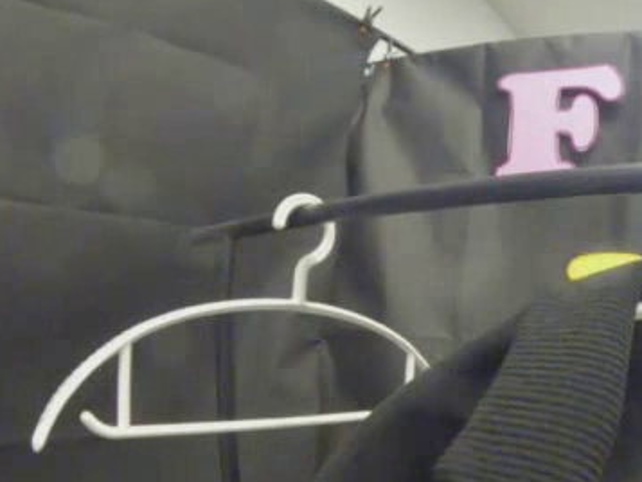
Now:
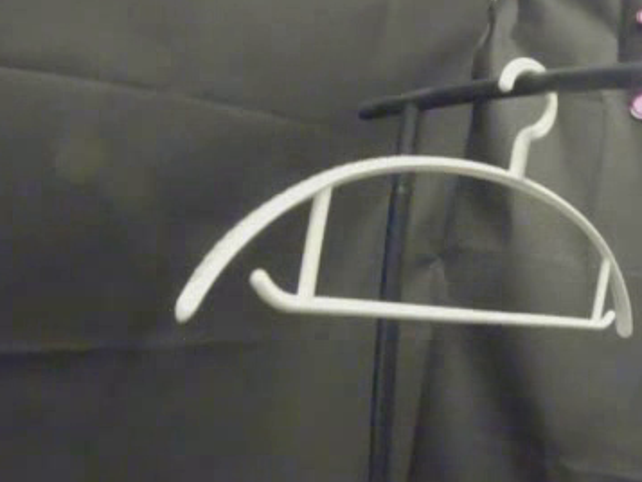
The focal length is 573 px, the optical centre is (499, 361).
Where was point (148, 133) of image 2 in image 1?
[45, 246]
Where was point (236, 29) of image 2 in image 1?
[117, 138]
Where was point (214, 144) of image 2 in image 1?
[104, 251]
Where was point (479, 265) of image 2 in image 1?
[358, 340]
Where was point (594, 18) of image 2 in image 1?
[460, 89]
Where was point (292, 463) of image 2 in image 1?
out of view
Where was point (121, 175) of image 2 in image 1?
[25, 286]
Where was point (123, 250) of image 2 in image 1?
[32, 354]
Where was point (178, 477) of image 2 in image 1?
out of view
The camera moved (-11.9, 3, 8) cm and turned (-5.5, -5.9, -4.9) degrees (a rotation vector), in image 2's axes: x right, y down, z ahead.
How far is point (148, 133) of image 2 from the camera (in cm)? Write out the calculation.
Match in image 1: (45, 246)
Lens distortion: too large to triangulate
Depth by eye ~ 59.9 cm
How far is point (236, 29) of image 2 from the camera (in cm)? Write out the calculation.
Match in image 1: (117, 138)
Lens distortion: too large to triangulate
Depth by eye ~ 66.6 cm
